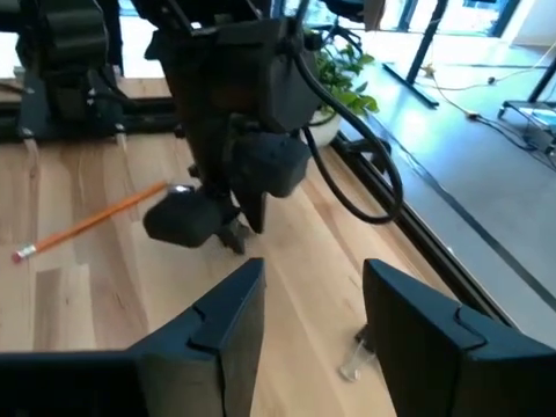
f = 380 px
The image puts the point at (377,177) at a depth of 55 cm.
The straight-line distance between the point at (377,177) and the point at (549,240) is 202 cm.
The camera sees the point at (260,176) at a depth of 35 cm.
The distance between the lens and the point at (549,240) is 203 cm.
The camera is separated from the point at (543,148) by 284 cm.
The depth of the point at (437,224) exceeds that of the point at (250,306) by 191 cm.
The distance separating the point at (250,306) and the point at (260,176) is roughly 27 cm.
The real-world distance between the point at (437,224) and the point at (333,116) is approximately 165 cm.
